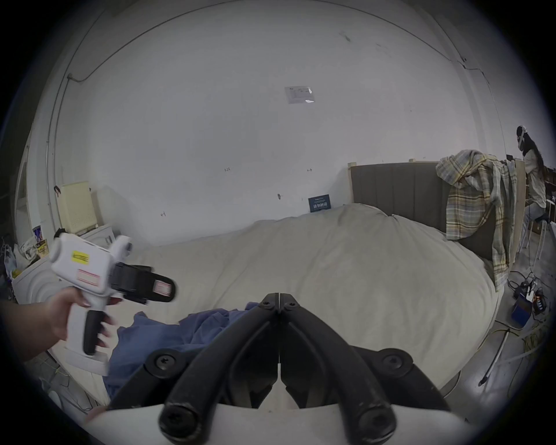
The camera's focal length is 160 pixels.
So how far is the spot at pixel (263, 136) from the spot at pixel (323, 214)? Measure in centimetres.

Approx. 72.2 centimetres

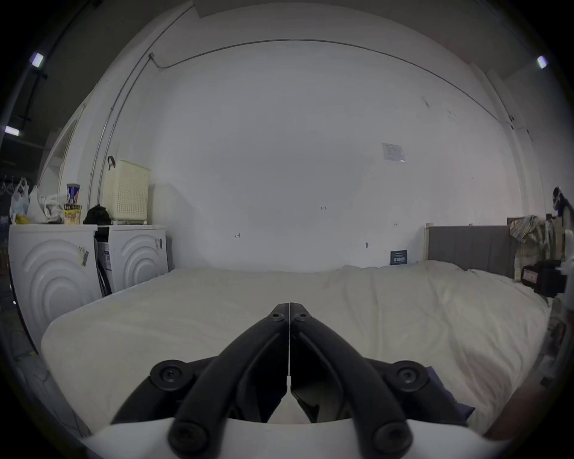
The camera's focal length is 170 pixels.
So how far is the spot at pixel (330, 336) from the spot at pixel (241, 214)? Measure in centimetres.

Approx. 124.0 centimetres

